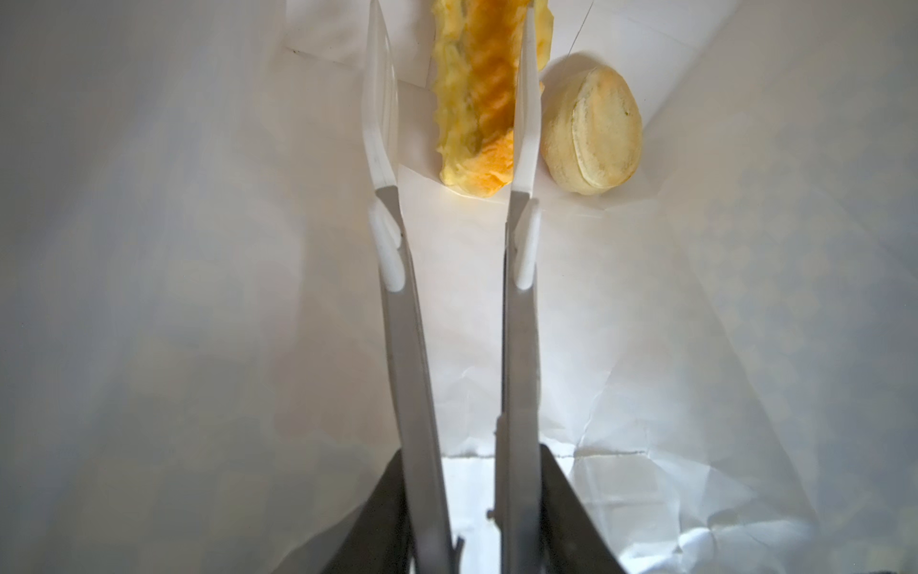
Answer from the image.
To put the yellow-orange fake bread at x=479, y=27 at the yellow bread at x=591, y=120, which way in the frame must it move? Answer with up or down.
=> Down
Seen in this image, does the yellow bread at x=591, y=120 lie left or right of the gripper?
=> Right
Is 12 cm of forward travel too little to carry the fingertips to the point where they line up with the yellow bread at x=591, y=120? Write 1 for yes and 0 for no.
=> 1
